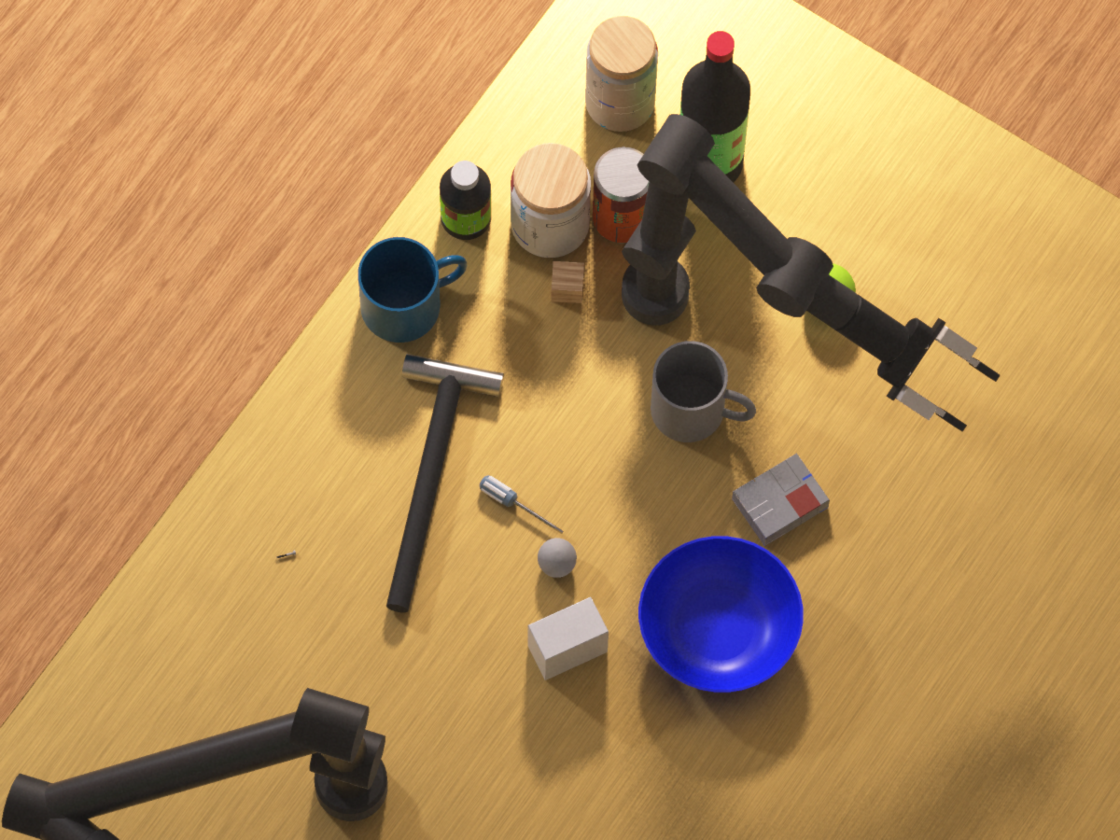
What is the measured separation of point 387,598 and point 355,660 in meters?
0.076

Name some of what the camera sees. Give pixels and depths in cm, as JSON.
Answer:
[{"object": "hammer", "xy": [432, 459], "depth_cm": 498.6}, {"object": "can", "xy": [619, 194], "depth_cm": 499.8}]

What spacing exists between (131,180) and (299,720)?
1472mm

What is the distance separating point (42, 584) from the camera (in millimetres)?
5642

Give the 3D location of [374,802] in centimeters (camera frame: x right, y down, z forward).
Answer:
(-19.7, 40.7, 483.5)

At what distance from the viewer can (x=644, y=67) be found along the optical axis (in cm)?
502.8

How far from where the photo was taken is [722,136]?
16.405 feet

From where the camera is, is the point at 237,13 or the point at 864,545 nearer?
the point at 864,545

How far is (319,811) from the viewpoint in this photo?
191.52 inches

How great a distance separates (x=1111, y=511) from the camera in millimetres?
4996

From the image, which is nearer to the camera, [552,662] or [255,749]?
[255,749]

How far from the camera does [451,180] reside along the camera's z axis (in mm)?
5024

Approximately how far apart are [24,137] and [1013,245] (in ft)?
4.682

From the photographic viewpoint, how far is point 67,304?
5.780 m

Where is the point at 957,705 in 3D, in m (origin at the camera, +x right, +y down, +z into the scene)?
(0.430, 0.308, 4.914)

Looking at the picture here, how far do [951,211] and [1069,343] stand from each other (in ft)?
0.672

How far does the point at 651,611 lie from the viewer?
4.918 metres
